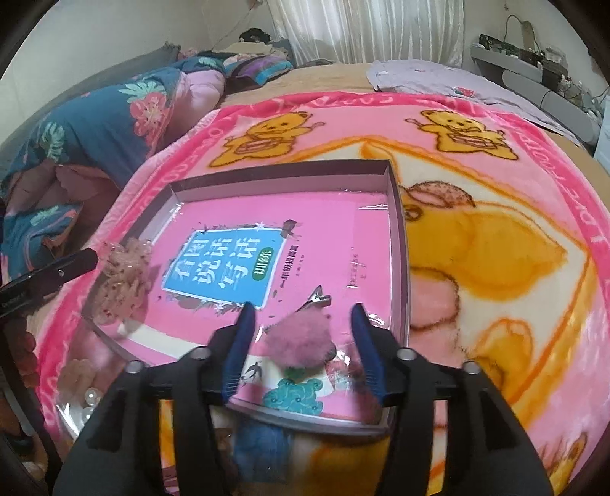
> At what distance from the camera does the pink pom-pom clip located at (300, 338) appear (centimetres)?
12.2
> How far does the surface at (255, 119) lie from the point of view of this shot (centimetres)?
49.6
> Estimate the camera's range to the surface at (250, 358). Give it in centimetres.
14.9
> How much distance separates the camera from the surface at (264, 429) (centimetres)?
9.9
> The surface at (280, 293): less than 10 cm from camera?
no
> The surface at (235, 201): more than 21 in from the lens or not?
no
